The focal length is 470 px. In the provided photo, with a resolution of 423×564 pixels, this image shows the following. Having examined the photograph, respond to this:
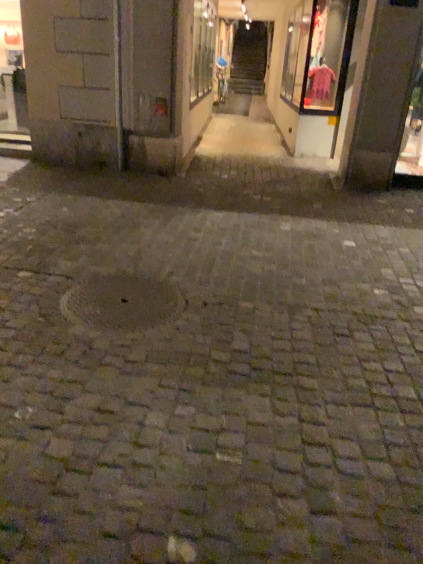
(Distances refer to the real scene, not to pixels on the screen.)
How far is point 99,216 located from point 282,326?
2209 millimetres

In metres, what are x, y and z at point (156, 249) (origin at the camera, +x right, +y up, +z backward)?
(-0.41, 0.20, -3.54)

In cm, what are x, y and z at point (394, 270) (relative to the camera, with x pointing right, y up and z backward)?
(135, 4, -342)

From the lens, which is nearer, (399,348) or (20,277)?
(399,348)

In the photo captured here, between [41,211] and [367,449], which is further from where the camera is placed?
[41,211]

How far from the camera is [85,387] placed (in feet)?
6.41

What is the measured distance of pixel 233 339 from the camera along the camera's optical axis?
2424 millimetres

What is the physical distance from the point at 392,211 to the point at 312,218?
961 millimetres

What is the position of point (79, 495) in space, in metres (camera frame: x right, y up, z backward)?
(-0.41, -0.69, -1.46)

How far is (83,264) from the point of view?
320cm

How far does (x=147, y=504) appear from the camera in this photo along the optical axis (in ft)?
4.75

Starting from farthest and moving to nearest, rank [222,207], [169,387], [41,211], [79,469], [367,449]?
[222,207], [41,211], [169,387], [367,449], [79,469]

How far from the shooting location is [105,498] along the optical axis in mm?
1455

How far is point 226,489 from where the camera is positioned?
153 cm

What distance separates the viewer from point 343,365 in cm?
227

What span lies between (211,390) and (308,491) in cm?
61

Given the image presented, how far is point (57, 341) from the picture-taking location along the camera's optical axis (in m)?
2.28

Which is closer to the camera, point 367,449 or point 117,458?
point 117,458

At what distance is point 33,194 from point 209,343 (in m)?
3.07

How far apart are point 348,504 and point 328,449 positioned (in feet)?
0.80

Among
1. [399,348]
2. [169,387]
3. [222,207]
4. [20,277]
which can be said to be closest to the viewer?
[169,387]

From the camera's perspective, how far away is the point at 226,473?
1590 mm

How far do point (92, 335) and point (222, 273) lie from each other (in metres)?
1.13
